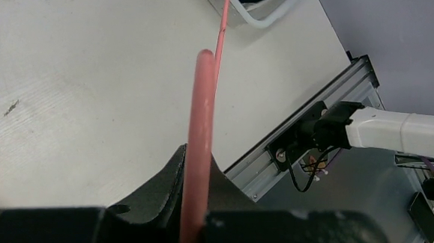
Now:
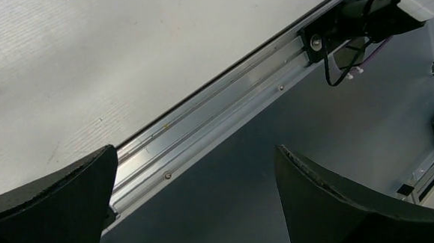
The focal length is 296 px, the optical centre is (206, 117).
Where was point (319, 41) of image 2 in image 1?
[283, 154]
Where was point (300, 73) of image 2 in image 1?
[270, 182]
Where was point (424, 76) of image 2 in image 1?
[390, 168]
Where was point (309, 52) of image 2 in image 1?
[276, 163]
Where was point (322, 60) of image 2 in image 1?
[288, 170]
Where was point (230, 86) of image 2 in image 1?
hidden
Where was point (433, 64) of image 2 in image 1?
[396, 157]
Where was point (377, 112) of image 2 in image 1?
[350, 206]
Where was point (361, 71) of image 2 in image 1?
[326, 173]
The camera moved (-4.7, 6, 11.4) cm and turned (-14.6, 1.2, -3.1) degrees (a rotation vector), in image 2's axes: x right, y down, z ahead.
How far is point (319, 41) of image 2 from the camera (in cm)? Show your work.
Match in image 1: (283, 154)
Lens distortion: small
Without the rotation = (283, 154) rotated by (14.6, -1.2, 3.1) degrees = (276, 82)
Shift in x = 276 - 319 = -43 px
Pixels from centre = 276 - 206 = 70 px
Depth = (focal length * move right - pixels from centre * move ahead) / shift = (296 * (-4.7) - 70 * 11.4) / (-43) = (-1391.2 - 798) / (-43) = -2189.2 / (-43) = 50.9 cm
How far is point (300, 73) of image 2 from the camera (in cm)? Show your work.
Match in image 1: (270, 182)
Lens distortion: small
Without the rotation = (270, 182) rotated by (14.6, -1.2, 3.1) degrees = (261, 109)
Shift in x = 261 - 300 = -39 px
Pixels from centre = 261 - 206 = 55 px
Depth = (focal length * move right - pixels from centre * move ahead) / shift = (296 * (-4.7) - 55 * 11.4) / (-39) = (-1391.2 - 627) / (-39) = -2018.2 / (-39) = 51.7 cm
